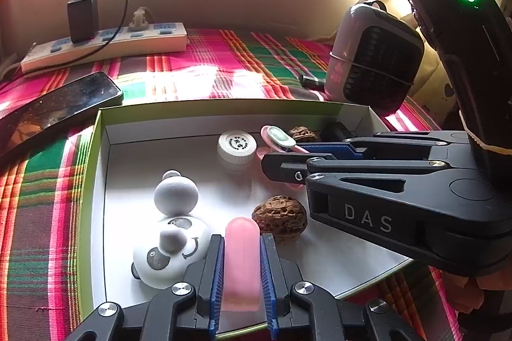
If the camera image were flipped horizontally, on which side of the phone would the power strip appear, left or right?
Answer: left
Which side, left or right, should the arm veer to avoid clipping the grey-white knob?
Answer: right
The gripper is over the power strip and must go to the pink rounded block at pixel x=242, y=262. Which way across the image should it move, right or left?
Answer: right
In the camera's image, would moving the phone straight to the right head it toward the grey-white knob?
Answer: yes
Moving at the same steady speed straight from the camera, which could the gripper reach first, the pink rounded block at pixel x=242, y=262 or the power strip?
Answer: the pink rounded block
